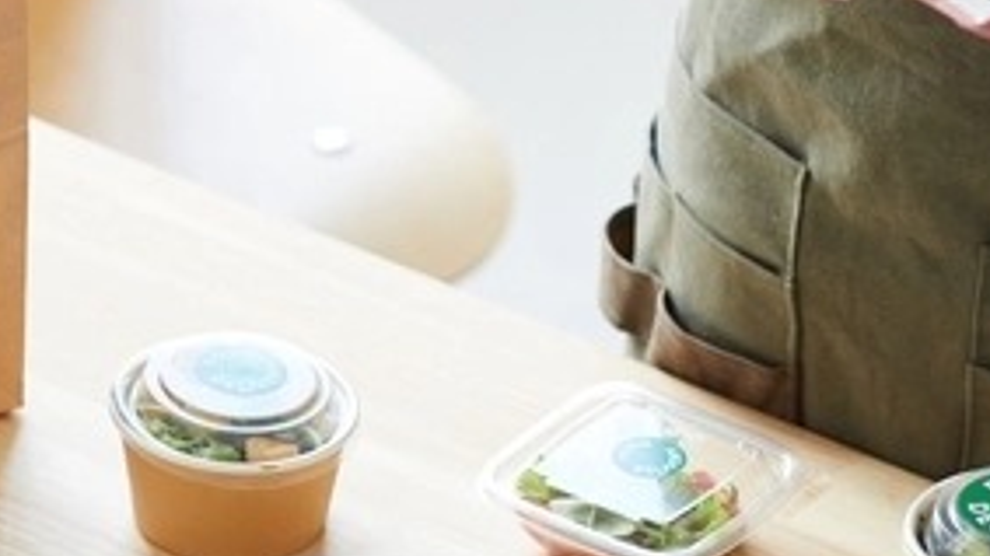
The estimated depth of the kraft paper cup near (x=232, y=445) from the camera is 8 ft.
